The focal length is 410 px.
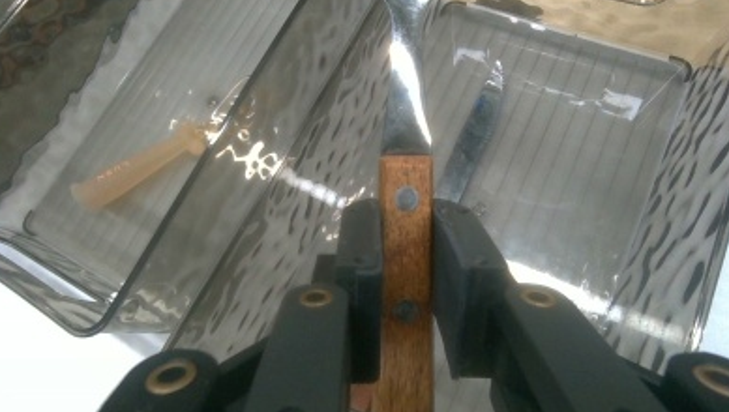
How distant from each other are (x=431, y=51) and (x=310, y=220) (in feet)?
0.448

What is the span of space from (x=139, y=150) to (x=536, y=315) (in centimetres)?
27.4

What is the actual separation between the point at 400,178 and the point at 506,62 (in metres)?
0.197

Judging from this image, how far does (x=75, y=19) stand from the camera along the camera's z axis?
0.829 feet

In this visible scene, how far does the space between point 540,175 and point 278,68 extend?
14.7 cm

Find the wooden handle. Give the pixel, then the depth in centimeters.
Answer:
[405, 261], 8.6 centimeters

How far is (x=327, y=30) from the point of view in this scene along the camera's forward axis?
0.216m

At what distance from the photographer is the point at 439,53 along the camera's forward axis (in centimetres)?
25.7

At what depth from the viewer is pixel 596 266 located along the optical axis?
201 millimetres

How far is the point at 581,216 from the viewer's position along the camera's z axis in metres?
0.210

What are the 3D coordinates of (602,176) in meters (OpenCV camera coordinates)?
(0.127, -0.015, 0.215)

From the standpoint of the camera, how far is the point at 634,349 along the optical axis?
0.155 m

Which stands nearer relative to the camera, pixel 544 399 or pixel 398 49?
pixel 544 399

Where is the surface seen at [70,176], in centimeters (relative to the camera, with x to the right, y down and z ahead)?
(-19.4, -1.9, 26.9)

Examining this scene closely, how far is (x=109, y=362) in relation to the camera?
22.8 centimetres

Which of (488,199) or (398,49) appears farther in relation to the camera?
(488,199)

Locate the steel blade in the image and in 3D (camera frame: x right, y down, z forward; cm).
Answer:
(405, 92), at (0.9, -2.5, 8.9)

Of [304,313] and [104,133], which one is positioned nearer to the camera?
[304,313]

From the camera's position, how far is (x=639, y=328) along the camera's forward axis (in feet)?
0.515

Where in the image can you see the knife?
[473,139]
